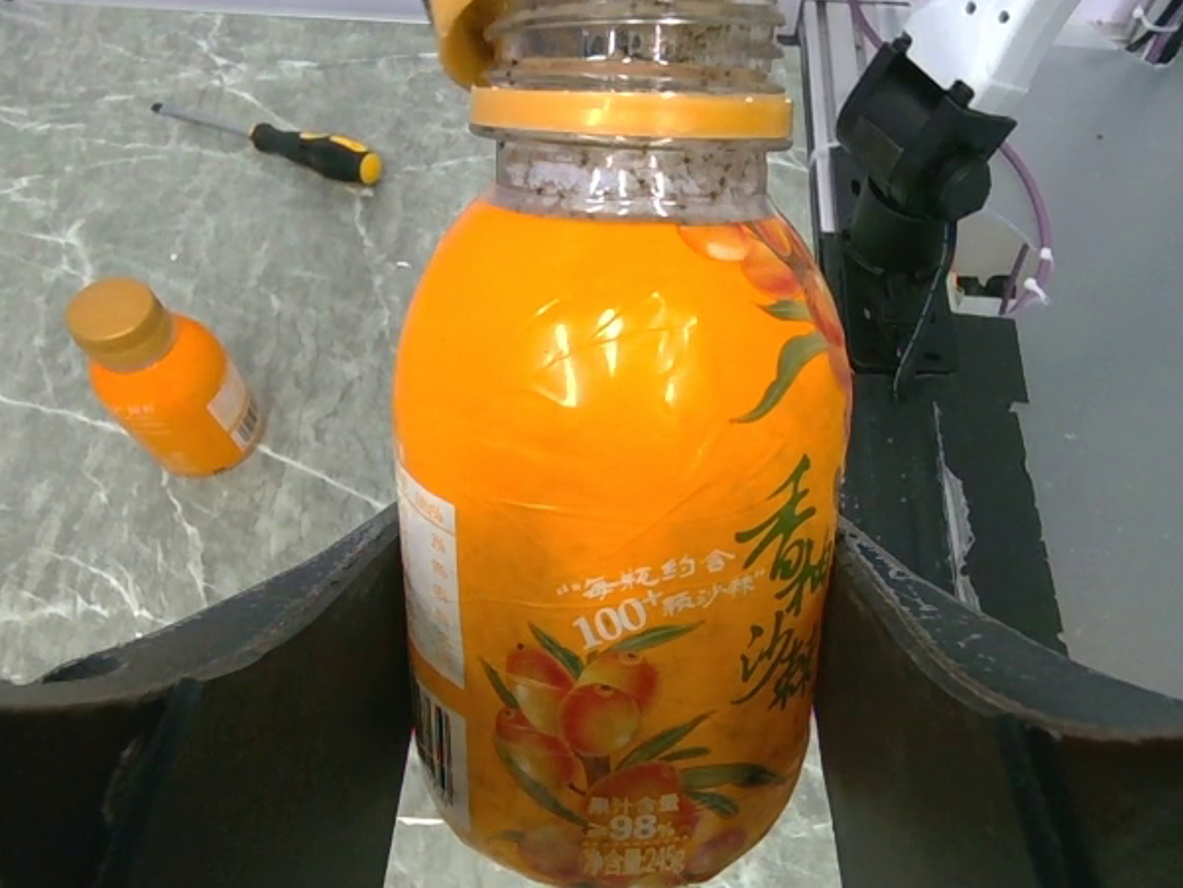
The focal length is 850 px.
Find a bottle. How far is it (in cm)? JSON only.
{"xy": [615, 455], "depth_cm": 9.2}
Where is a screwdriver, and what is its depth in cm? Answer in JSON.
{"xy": [270, 140], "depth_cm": 60.5}
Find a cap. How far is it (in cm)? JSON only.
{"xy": [467, 12], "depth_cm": 10.1}
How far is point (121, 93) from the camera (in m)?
0.647
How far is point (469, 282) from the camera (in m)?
0.098
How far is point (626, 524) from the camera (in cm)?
9.4
